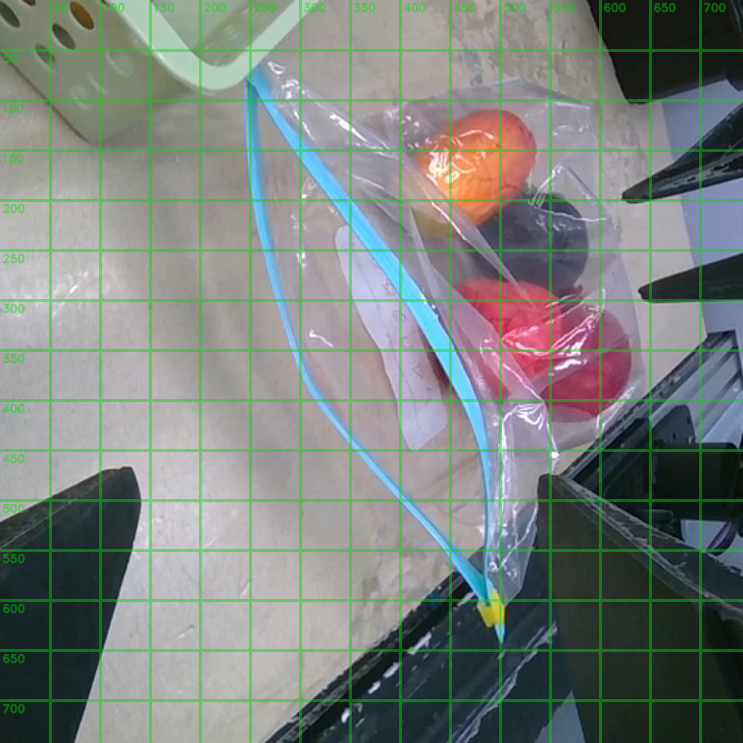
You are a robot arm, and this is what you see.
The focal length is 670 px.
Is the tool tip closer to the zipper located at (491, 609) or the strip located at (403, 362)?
zipper
